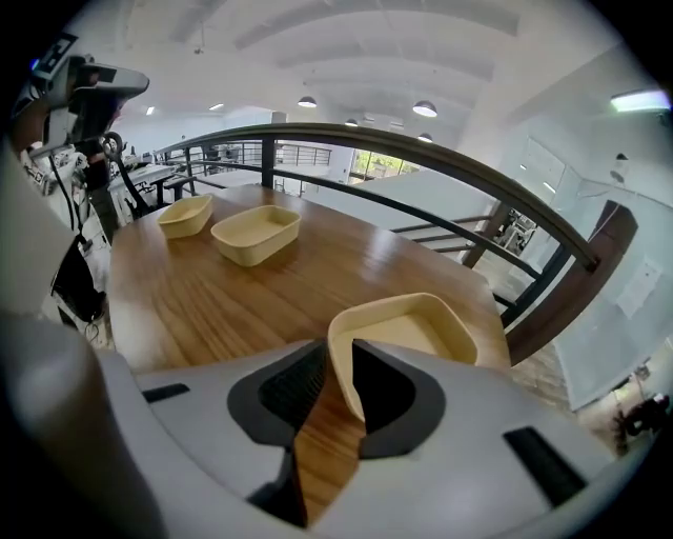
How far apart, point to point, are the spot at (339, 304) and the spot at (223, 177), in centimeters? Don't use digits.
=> Five hundred forty-one centimetres
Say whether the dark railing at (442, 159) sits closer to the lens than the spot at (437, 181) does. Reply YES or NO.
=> YES
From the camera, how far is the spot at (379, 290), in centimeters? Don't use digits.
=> Twenty-six centimetres
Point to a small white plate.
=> Not in view
